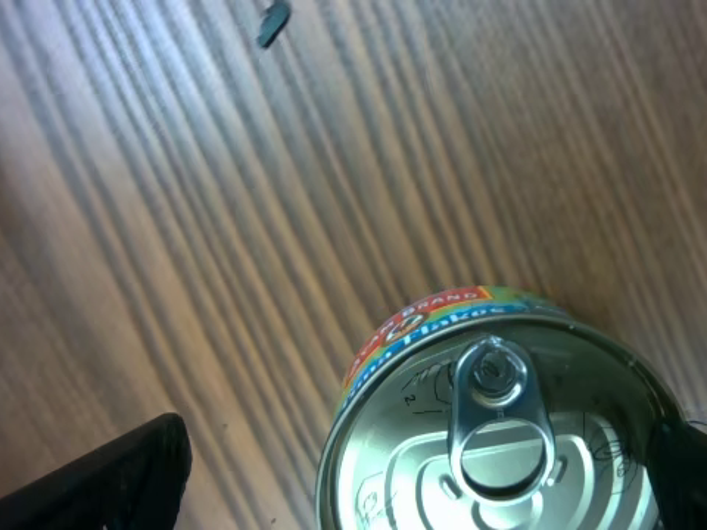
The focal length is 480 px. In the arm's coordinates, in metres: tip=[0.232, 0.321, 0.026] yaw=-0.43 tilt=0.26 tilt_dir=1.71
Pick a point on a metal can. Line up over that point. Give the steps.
Metal can: pixel (491, 429)
Spot straight below the gripper: (418, 438)
Error right in the image ≈ 0.014 m
Error up in the image ≈ 0.004 m
Image right, in the arm's axes = (cos(yaw), sin(yaw)) = (cos(-0.43), sin(-0.43)) = (0.909, -0.417)
Image up, in the arm's axes = (-sin(yaw), cos(yaw)) = (0.417, 0.909)
Move = error right * image right + error up * image up = 0.014 * (0.909, -0.417) + 0.004 * (0.417, 0.909) = (0.014, -0.002) m
New position = tip + move = (0.232, 0.321) + (0.014, -0.002) = (0.246, 0.319) m
Distance to move = sqrt(0.014^2 + (-0.002)^2) = 0.014 m
Already lined up (within 0.02 m)? 0.014 < 0.02, so yes
